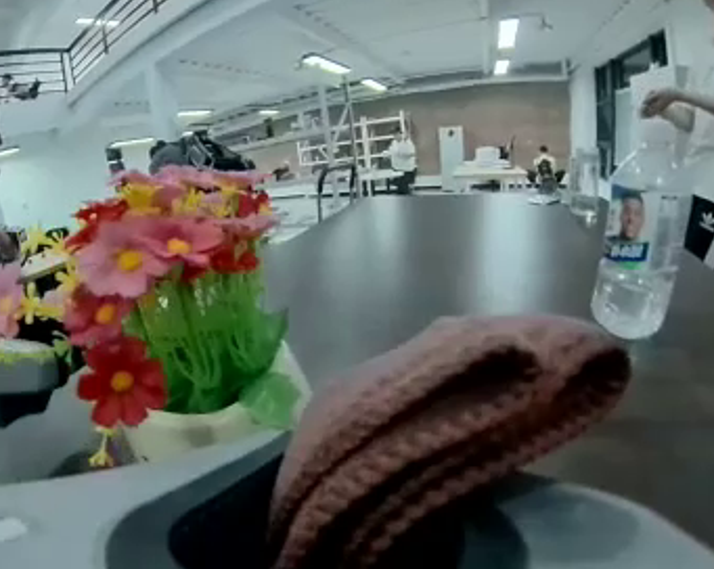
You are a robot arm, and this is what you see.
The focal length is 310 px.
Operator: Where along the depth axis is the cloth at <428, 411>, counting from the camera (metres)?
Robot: 0.065 metres from the camera.
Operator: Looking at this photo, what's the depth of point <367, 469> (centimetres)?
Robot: Somewhere near 6.3 centimetres.
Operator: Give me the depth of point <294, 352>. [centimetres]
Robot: Close to 30.4 centimetres.
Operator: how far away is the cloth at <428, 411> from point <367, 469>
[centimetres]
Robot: About 1.8 centimetres apart.
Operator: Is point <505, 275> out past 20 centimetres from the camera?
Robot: yes
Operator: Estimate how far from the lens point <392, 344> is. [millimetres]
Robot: 301 millimetres from the camera.
